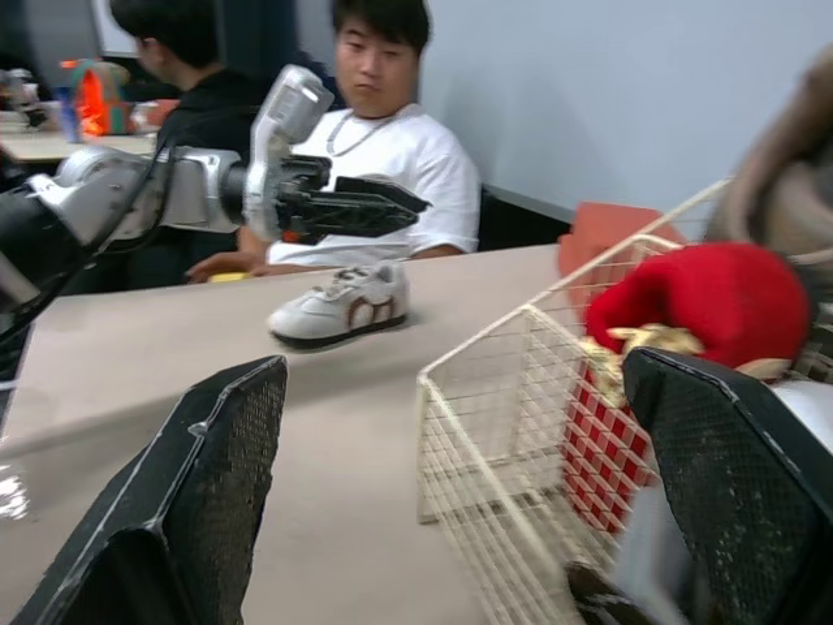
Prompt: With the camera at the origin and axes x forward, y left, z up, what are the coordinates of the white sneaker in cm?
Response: (52.4, 4.9, 1.5)

